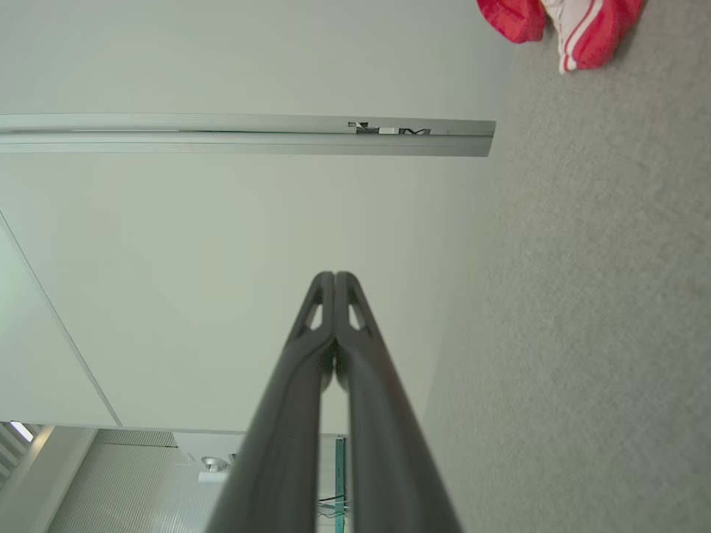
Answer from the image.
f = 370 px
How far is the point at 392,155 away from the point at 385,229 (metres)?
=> Around 0.151 metres, point to point.
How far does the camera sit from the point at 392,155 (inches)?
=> I'd estimate 26.0 inches.
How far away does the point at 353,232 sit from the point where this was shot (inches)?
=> The camera is 29.5 inches from the point at 353,232.
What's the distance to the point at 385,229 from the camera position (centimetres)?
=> It's 74.5 centimetres away.
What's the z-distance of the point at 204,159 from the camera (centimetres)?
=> Its depth is about 65.1 centimetres.
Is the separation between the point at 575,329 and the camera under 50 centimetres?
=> yes
